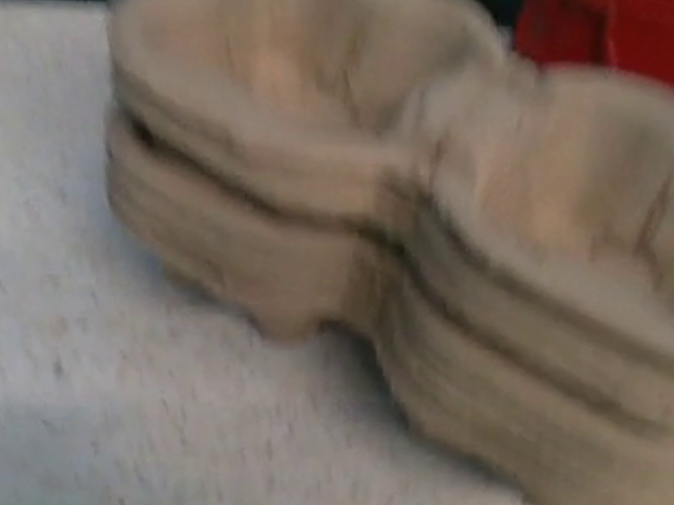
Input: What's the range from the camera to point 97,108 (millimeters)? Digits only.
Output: 387
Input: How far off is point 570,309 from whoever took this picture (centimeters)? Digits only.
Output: 19.7
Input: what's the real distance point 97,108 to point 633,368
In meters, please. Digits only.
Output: 0.276
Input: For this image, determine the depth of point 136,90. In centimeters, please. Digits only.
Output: 24.0
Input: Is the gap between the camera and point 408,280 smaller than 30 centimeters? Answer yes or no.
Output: yes
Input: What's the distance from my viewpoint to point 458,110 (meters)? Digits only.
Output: 0.244
